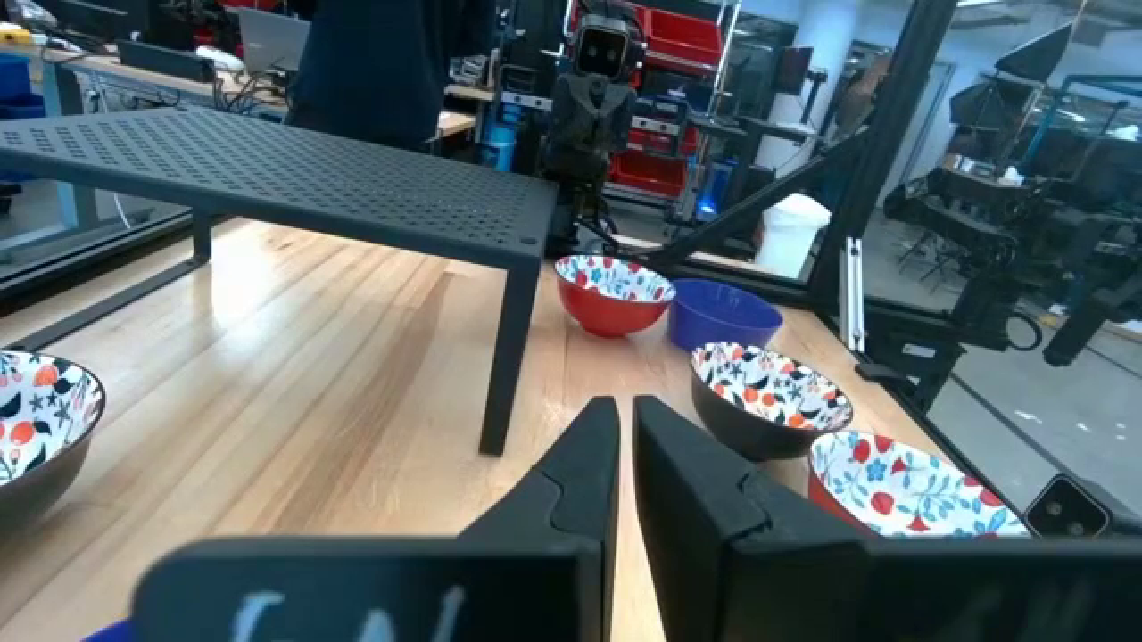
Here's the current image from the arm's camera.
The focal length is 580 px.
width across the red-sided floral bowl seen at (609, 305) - 113 mm
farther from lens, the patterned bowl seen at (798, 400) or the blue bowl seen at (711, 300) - the blue bowl
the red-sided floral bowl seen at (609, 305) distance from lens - 534 mm
